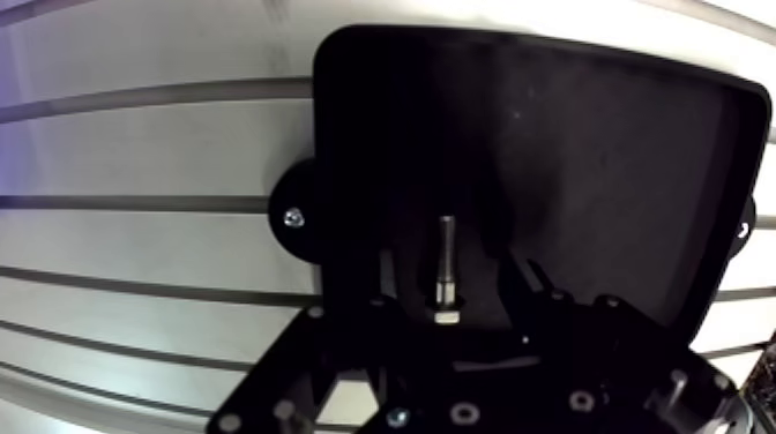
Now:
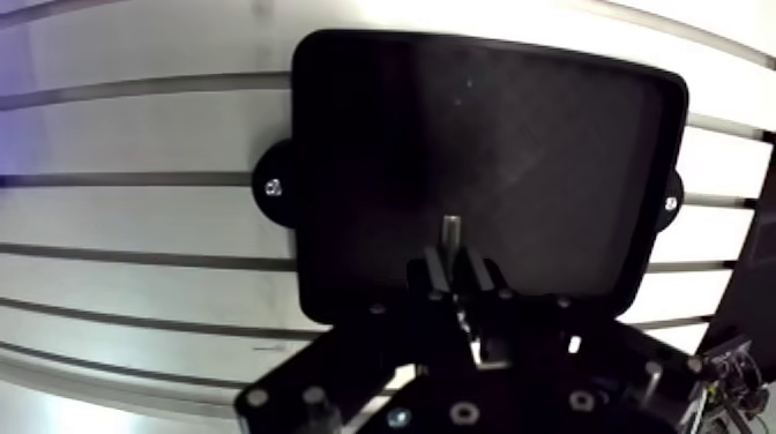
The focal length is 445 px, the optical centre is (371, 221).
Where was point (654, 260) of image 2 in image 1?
[723, 288]
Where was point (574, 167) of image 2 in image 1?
[644, 191]
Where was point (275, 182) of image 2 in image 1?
[295, 212]
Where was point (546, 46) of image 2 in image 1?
[619, 48]
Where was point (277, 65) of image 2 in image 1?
[295, 70]
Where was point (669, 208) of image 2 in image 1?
[741, 235]
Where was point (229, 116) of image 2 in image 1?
[239, 130]
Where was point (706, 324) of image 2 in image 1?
[759, 352]
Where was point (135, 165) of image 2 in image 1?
[134, 187]
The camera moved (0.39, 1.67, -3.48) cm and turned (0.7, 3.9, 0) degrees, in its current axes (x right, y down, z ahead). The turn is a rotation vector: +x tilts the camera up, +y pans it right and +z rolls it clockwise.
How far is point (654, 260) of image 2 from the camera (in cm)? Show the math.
In image 1: (723, 288)
Lens distortion: too large to triangulate
Estimated depth ≈ 24.5 cm
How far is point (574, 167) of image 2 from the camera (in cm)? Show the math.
In image 1: (644, 191)
Lens distortion: too large to triangulate
Estimated depth ≈ 21.3 cm
